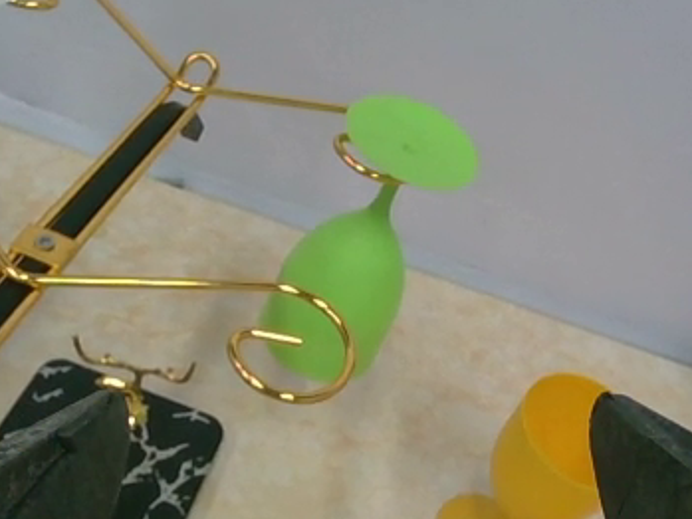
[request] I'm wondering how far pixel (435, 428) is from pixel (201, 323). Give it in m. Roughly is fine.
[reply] about 0.21 metres
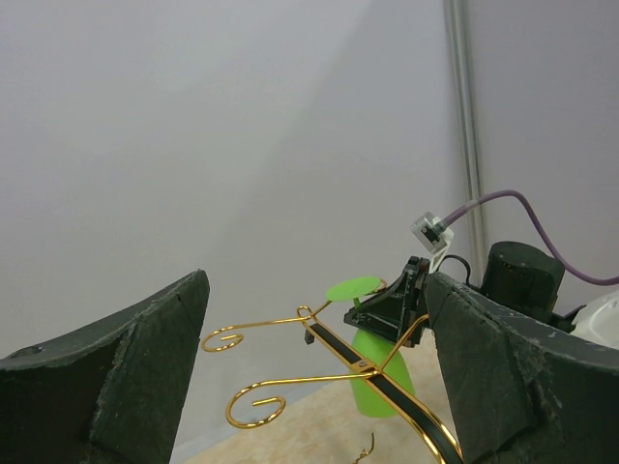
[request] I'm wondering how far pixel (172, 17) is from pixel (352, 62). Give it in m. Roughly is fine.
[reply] about 0.34 metres
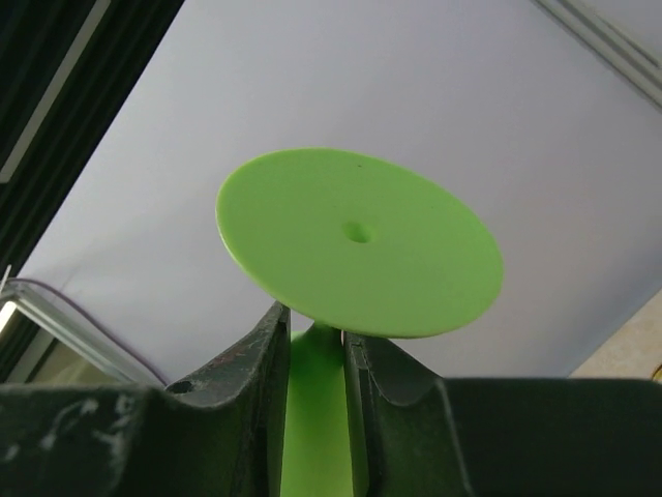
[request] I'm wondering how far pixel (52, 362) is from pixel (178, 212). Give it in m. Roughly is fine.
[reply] about 2.79 metres
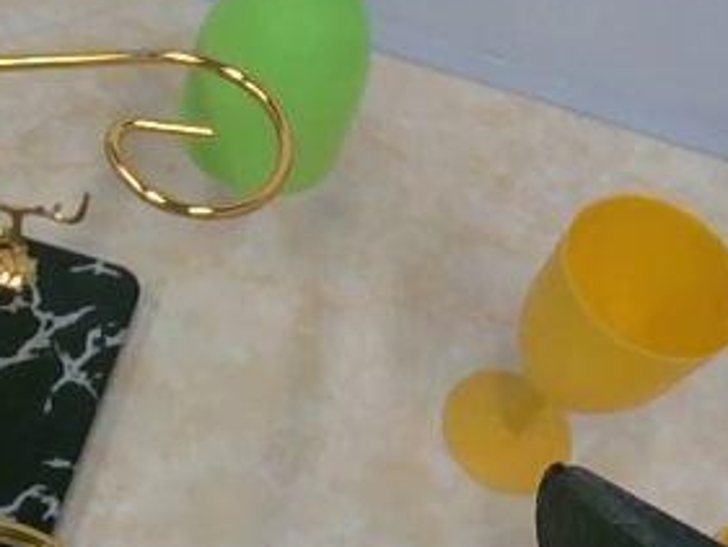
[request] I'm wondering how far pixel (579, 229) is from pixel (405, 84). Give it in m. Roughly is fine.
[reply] about 0.28 metres
